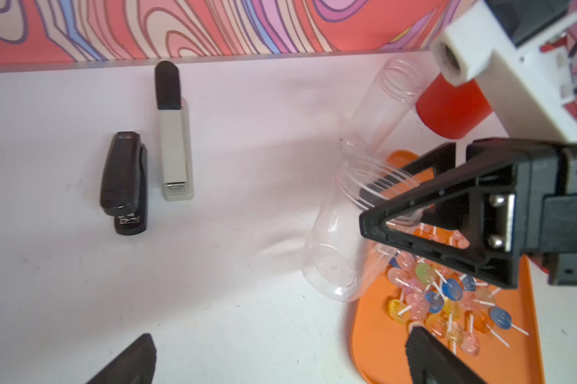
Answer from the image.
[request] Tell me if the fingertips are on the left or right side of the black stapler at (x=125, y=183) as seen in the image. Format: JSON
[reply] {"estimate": "right"}
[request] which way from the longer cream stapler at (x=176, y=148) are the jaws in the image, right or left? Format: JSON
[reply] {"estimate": "right"}
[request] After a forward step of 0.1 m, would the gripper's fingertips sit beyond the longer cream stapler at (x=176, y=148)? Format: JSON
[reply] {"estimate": false}
